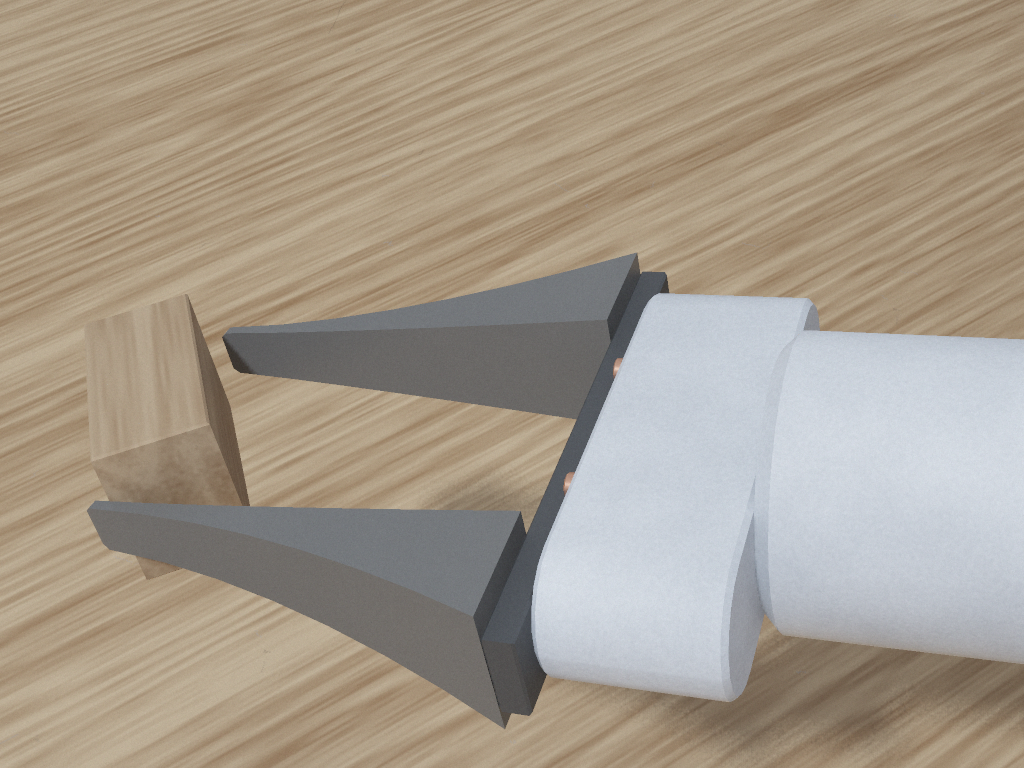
The distance from the camera to the block at pixel (160, 413) is 28.0 cm.
The camera's distance to the point at (685, 667) comes out to 22.3 cm.
The camera is separated from the point at (262, 180) by 65.7 cm.
Out of the point at (462, 373) and the point at (995, 422), the one further from the camera is the point at (462, 373).
